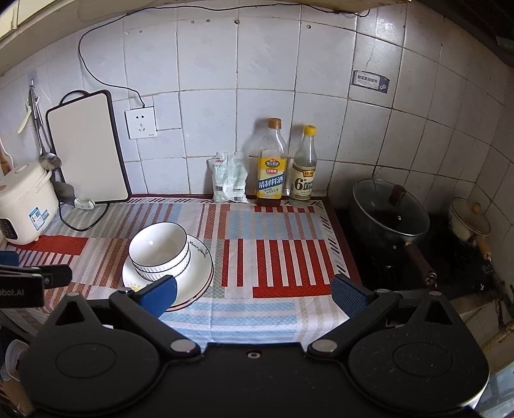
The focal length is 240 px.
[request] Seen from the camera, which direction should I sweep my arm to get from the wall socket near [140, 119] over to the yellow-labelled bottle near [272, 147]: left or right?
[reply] right
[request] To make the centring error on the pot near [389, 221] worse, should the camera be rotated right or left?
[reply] left
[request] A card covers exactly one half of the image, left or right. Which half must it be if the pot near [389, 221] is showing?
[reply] left
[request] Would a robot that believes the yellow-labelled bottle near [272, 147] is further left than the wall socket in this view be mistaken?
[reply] yes
